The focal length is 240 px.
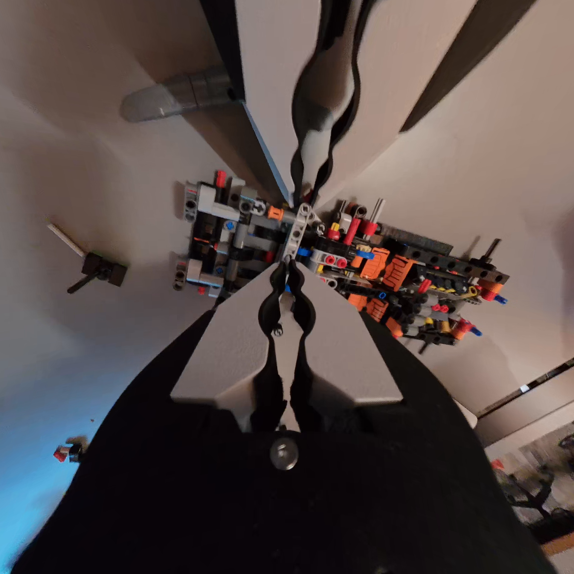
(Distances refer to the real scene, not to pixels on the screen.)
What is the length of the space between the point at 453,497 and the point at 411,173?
0.18 meters

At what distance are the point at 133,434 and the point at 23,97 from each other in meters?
0.18

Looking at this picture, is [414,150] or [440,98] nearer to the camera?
[440,98]

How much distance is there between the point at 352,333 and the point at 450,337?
0.18 metres

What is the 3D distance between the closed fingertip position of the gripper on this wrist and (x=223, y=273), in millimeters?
48

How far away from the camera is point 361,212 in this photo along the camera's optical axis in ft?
0.52

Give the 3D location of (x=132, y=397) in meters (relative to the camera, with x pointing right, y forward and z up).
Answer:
(-0.041, 0.063, -0.029)

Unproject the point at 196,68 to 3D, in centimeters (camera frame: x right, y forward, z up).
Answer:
(-4.8, 12.6, 11.5)

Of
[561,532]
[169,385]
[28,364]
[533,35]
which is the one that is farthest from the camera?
[561,532]

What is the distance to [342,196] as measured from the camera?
16.8cm

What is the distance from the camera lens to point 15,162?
0.13m

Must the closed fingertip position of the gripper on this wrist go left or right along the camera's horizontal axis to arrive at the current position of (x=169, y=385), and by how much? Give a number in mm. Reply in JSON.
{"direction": "left", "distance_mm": 33}

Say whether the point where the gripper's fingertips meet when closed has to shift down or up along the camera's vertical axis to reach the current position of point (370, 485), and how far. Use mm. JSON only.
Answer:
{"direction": "down", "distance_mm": 52}

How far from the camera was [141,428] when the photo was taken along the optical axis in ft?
0.19

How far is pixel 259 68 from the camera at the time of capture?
8.1 cm

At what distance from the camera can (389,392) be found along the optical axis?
65 mm

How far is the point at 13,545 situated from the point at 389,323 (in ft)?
1.88

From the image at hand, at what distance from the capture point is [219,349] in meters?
0.08

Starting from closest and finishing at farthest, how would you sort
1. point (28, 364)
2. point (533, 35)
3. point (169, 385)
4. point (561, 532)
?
point (169, 385) < point (533, 35) < point (28, 364) < point (561, 532)

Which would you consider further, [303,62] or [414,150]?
[414,150]

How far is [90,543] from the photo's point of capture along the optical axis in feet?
0.13

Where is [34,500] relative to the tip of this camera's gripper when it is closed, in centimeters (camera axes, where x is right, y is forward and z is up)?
(-29.7, 13.1, -26.6)

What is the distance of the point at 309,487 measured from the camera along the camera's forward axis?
45 millimetres

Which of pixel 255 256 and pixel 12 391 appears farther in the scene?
pixel 12 391

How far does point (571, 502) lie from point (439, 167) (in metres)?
5.24

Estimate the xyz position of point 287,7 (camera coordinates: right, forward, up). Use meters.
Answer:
(0.000, 0.067, 0.078)

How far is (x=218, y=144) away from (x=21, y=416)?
0.30 m
